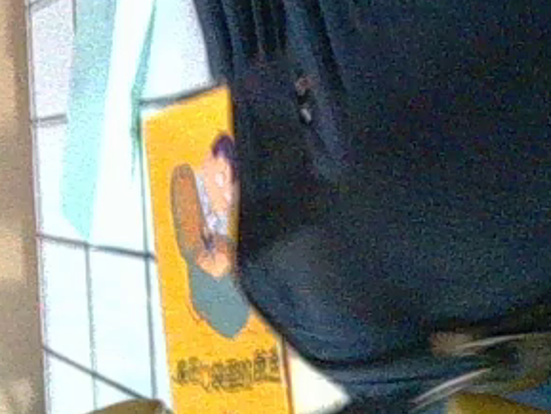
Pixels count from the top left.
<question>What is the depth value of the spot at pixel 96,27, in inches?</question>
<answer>~19.7 inches</answer>
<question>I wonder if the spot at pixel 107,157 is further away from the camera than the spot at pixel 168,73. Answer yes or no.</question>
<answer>Yes</answer>
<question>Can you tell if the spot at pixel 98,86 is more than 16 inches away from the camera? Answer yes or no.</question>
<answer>Yes</answer>
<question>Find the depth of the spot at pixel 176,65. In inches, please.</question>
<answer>~17.8 inches</answer>
